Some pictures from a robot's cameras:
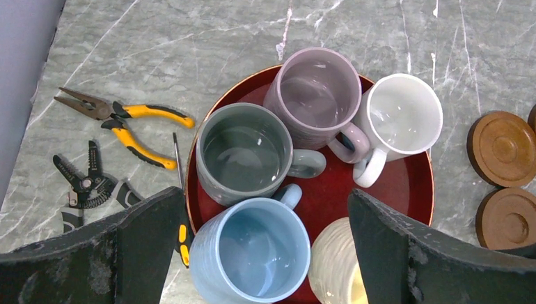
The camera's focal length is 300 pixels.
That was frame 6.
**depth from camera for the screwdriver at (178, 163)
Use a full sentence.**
The scene depth at the screwdriver at (178, 163) is 0.359m.

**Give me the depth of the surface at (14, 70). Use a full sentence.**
The surface at (14, 70) has a depth from the camera of 0.346m.

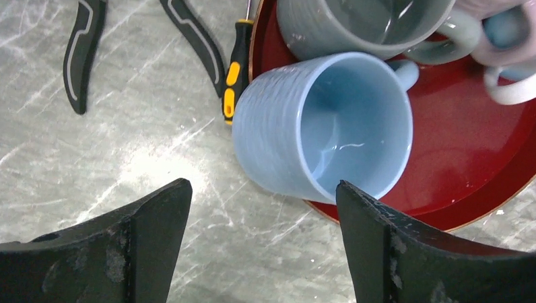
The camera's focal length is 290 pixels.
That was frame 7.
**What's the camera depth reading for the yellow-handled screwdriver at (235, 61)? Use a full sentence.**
From where the picture was taken, the yellow-handled screwdriver at (235, 61) is about 0.232m away.

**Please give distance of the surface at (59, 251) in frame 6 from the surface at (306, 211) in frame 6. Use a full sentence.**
The straight-line distance between the surface at (59, 251) in frame 6 and the surface at (306, 211) in frame 6 is 0.315m.

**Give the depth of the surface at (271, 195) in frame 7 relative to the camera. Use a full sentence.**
The z-distance from the camera to the surface at (271, 195) in frame 7 is 0.280m.

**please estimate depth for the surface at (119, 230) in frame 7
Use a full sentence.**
Along the camera's viewing axis, the surface at (119, 230) in frame 7 is 0.083m out.

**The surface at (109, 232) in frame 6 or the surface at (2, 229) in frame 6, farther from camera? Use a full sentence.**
Of the surface at (109, 232) in frame 6 and the surface at (2, 229) in frame 6, the more distant from the viewpoint is the surface at (2, 229) in frame 6.

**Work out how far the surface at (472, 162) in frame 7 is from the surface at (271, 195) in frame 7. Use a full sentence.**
The surface at (271, 195) in frame 7 lies at a distance from the surface at (472, 162) in frame 7 of about 0.205m.

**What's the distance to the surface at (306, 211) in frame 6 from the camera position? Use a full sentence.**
The camera sees the surface at (306, 211) in frame 6 at a depth of 0.368m.

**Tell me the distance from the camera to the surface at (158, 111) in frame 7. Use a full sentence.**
Along the camera's viewing axis, the surface at (158, 111) in frame 7 is 0.254m out.

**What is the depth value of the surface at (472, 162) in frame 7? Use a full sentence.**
The scene depth at the surface at (472, 162) in frame 7 is 0.285m.

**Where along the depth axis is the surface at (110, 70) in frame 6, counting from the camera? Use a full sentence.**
Relative to the camera, the surface at (110, 70) in frame 6 sits at a depth of 0.374m.

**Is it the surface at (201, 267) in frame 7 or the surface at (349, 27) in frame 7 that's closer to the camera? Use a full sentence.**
Of the surface at (201, 267) in frame 7 and the surface at (349, 27) in frame 7, nearest the camera position is the surface at (349, 27) in frame 7.

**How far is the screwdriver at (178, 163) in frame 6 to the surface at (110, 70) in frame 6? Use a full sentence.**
The 3D distance between the screwdriver at (178, 163) in frame 6 and the surface at (110, 70) in frame 6 comes to 0.143m.

